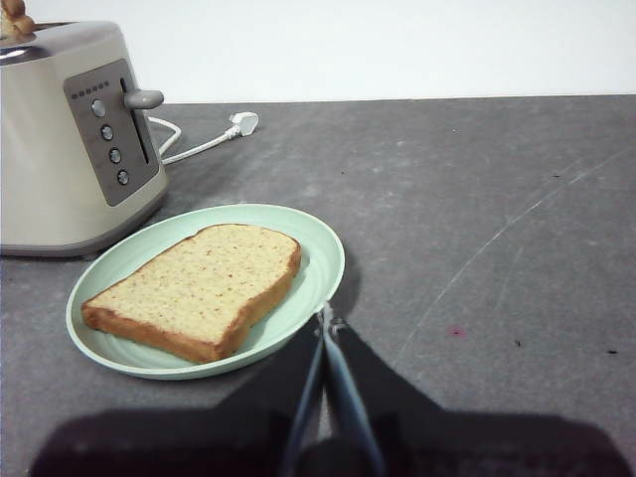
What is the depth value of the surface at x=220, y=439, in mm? The surface at x=220, y=439 sits about 53 mm away.
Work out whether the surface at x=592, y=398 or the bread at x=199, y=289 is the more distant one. the bread at x=199, y=289
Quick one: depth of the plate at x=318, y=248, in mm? Close to 362 mm.
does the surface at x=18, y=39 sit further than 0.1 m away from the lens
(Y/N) Y
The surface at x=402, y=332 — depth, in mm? Looks like 296 mm.
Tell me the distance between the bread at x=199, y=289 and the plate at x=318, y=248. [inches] It's about 3.9 in.
